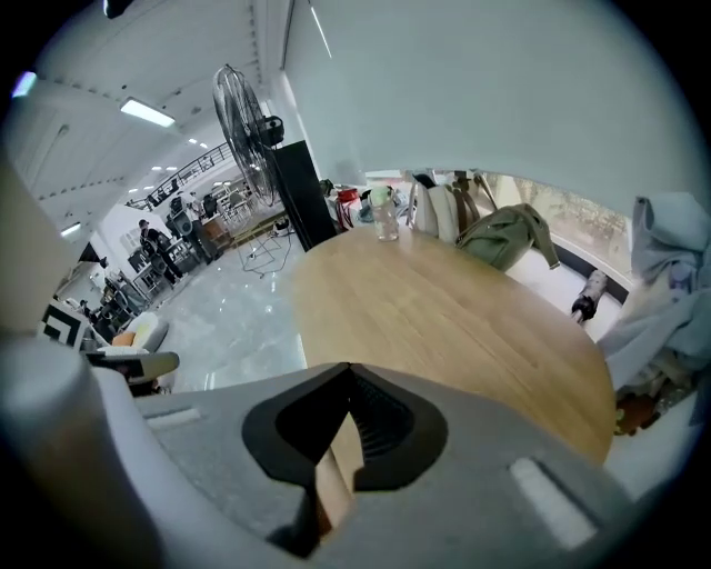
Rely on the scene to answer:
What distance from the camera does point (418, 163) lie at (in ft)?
2.336

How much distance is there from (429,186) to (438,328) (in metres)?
0.403

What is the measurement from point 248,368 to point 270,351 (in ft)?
0.589

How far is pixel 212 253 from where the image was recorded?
3.017m

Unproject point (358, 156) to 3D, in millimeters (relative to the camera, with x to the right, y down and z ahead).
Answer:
(57, -974, 1148)

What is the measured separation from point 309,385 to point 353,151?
1.548m

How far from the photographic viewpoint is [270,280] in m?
1.585

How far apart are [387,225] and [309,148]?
266.0 centimetres

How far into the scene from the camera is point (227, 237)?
10.759 ft

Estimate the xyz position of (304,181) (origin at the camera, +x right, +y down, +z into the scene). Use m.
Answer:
(-0.431, -0.917, 1.412)

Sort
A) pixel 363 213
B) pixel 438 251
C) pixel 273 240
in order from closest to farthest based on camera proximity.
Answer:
pixel 438 251
pixel 363 213
pixel 273 240

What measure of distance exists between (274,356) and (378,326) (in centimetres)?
82.1

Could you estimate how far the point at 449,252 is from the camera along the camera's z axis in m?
0.452

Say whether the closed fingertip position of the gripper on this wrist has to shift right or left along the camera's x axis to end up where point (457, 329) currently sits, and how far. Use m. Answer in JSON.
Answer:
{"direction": "right", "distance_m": 0.205}

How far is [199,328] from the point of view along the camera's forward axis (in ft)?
4.337

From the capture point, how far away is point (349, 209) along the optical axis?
4.423 feet

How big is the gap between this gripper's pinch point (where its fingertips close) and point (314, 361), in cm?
24.5

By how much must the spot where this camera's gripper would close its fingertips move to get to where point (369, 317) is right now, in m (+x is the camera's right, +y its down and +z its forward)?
(0.047, 0.030, 0.256)

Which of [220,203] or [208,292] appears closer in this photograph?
[208,292]

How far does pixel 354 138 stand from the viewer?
1052mm

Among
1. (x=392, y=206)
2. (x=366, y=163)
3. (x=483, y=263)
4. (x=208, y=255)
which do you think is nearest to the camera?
(x=483, y=263)

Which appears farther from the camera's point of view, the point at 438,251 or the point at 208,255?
the point at 208,255

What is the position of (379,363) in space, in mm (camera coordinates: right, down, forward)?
(50, 149, 277)

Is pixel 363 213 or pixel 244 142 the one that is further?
pixel 363 213

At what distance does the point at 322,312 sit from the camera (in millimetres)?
412

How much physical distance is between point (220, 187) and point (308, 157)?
169.69 inches

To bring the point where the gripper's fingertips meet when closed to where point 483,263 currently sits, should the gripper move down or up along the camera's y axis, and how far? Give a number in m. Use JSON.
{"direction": "up", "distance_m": 0.095}
